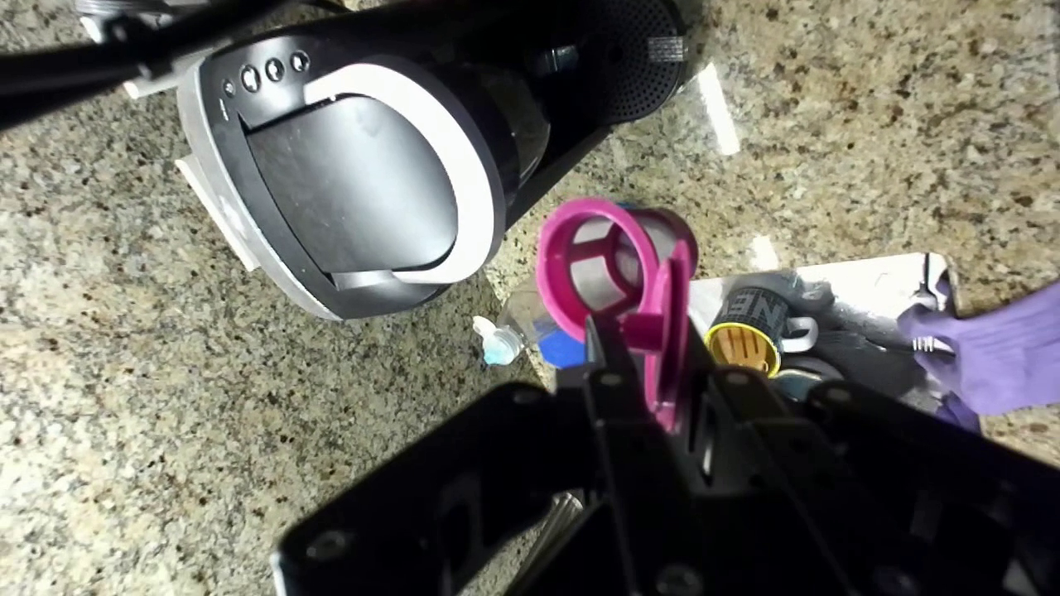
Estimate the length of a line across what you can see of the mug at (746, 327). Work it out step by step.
True size ≈ 10.0 cm
Edges: (719, 313), (794, 352)
Apparent size = sqrt((794 - 719)^2 + (352 - 313)^2) = 85 px
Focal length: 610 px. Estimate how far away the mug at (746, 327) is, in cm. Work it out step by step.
Distance from the camera = focal length * true size / apparent size = 610 * 10.0 / 85 = 71.8 cm
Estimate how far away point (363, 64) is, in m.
0.30
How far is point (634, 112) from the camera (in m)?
0.54
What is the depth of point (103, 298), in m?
0.50
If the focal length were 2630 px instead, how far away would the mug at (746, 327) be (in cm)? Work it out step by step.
Distance from the camera = focal length * true size / apparent size = 2630 * 10.0 / 85 = 309.4 cm
